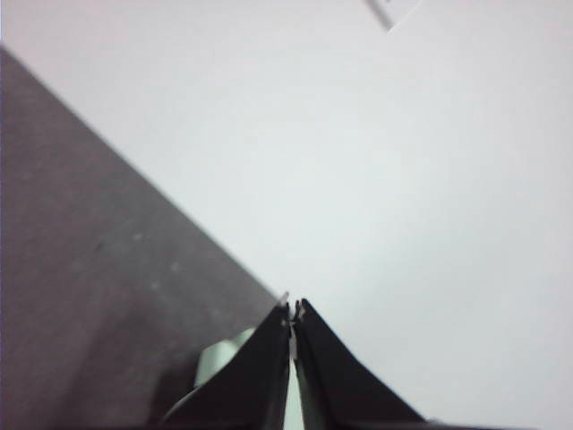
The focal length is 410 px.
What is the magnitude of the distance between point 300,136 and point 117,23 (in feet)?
1.11

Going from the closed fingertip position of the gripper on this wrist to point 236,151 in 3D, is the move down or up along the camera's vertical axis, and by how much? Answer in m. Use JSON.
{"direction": "up", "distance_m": 0.139}

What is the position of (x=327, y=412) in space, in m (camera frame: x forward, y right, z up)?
(0.070, 0.006, -0.034)

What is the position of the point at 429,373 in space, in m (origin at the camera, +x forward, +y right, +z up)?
(0.917, 0.305, -0.353)

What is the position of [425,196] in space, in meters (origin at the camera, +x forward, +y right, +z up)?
(0.785, 0.256, 0.037)

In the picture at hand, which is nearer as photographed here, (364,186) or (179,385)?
(179,385)

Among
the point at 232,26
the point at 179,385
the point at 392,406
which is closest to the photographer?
the point at 392,406

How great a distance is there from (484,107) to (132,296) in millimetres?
666

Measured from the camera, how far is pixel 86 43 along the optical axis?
2.084 ft

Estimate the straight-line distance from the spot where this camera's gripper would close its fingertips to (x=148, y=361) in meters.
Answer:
0.30

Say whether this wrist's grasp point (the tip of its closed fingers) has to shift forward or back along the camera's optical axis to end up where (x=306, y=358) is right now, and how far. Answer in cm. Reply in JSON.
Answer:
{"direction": "back", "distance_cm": 4.2}

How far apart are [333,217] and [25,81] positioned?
0.54 meters

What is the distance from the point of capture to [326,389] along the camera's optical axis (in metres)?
0.07

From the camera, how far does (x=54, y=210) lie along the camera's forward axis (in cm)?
43.1

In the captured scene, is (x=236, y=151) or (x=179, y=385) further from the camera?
(x=236, y=151)

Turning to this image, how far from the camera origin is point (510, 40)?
0.71m

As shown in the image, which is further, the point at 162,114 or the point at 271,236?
the point at 271,236

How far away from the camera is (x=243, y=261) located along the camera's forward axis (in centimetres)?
78.2

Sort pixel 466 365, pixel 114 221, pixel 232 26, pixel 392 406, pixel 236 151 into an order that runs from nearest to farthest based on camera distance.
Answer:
pixel 392 406
pixel 114 221
pixel 232 26
pixel 236 151
pixel 466 365

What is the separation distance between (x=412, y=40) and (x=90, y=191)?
0.56 meters

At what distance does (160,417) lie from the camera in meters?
0.34

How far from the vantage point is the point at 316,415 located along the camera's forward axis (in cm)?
8.2

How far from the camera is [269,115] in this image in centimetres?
70.6

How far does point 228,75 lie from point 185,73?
6.9 centimetres

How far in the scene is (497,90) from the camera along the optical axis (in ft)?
2.41

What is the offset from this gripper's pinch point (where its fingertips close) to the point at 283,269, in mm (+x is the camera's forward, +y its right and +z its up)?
(665, -19, -79)

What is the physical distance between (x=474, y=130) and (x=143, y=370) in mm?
677
